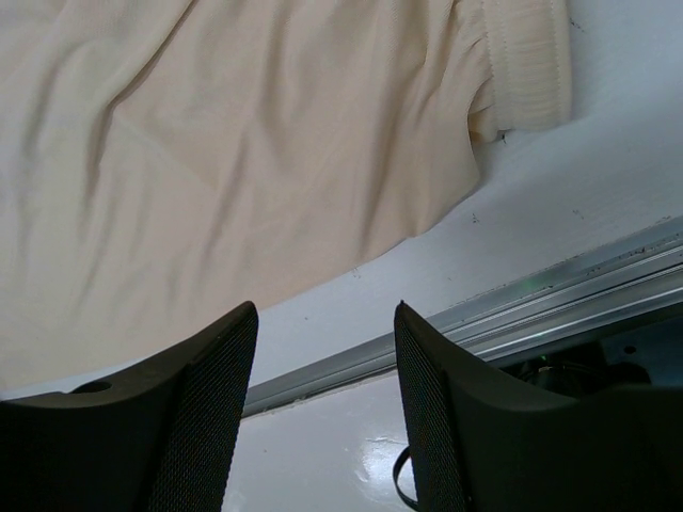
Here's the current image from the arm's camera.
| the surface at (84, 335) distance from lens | 46.5 cm |
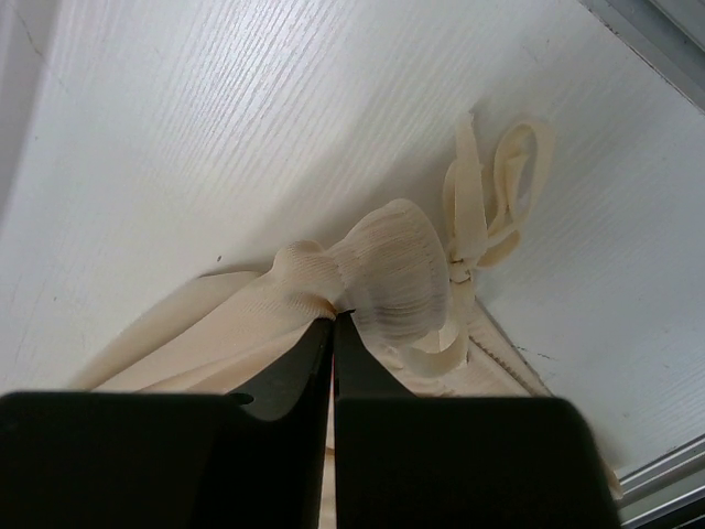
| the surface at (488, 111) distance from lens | 18.6 cm |
